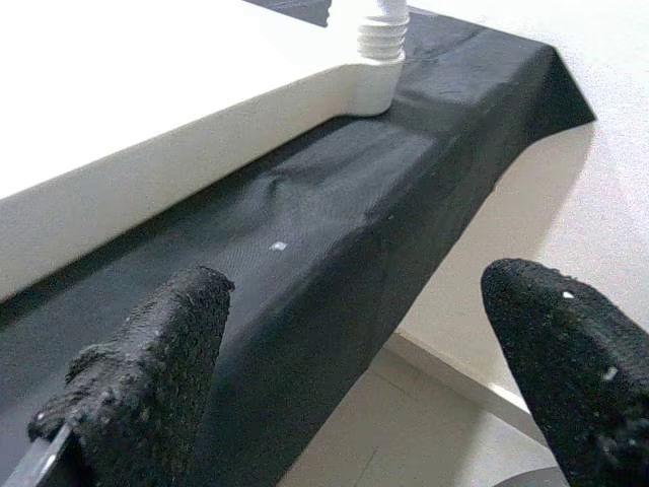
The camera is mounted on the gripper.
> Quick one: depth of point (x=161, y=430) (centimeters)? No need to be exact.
Looks like 6 cm.
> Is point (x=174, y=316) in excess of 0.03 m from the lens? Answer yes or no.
Yes
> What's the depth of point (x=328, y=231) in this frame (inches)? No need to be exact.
Estimated at 7 in.
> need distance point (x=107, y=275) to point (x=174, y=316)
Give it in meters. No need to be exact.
About 0.10 m apart.
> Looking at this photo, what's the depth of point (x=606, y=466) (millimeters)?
About 63 mm.
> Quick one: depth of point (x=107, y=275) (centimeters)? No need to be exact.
15 cm, roughly.
